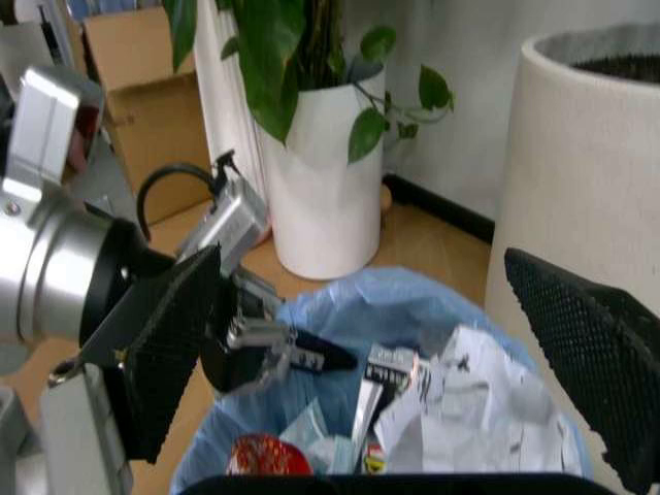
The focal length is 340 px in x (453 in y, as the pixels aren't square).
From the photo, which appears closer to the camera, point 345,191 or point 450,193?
point 345,191

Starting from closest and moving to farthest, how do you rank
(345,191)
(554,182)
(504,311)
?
1. (554,182)
2. (504,311)
3. (345,191)

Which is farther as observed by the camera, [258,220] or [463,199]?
[463,199]

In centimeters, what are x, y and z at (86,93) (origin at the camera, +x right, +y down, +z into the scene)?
(-14.6, -7.1, 20.0)

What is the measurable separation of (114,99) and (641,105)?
136.4 centimetres

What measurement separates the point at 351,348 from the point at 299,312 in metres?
0.058

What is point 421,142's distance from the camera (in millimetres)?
1182

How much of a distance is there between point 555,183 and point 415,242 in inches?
29.13

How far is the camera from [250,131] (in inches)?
46.46

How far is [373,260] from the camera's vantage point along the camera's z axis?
1040mm

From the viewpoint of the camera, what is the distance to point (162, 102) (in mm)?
1237

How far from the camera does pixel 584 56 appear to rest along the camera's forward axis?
0.529 metres

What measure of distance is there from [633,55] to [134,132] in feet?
4.539

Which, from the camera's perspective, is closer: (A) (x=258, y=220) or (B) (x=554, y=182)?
(A) (x=258, y=220)

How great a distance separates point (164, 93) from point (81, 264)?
3.948ft

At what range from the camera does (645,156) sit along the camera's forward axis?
29.1cm

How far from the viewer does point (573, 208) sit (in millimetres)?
353

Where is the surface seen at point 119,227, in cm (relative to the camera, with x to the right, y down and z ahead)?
(-14.1, -1.1, 22.4)

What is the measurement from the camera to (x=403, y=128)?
1.060m

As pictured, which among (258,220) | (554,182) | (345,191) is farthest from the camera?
(345,191)

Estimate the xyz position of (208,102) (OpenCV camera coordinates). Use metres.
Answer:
(-0.407, -0.378, 1.143)

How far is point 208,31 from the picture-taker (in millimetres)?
1083

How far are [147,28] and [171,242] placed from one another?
565 millimetres
